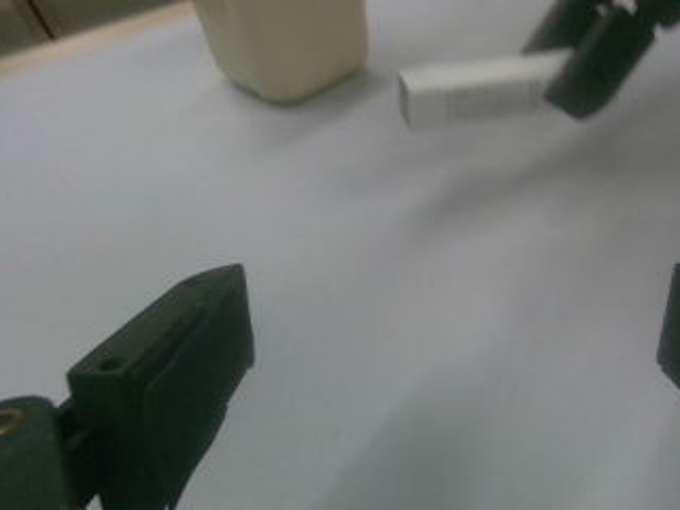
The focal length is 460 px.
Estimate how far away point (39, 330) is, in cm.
17.9
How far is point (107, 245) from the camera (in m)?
0.21
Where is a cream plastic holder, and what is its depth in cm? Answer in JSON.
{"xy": [287, 45], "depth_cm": 24.9}
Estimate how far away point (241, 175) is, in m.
0.24
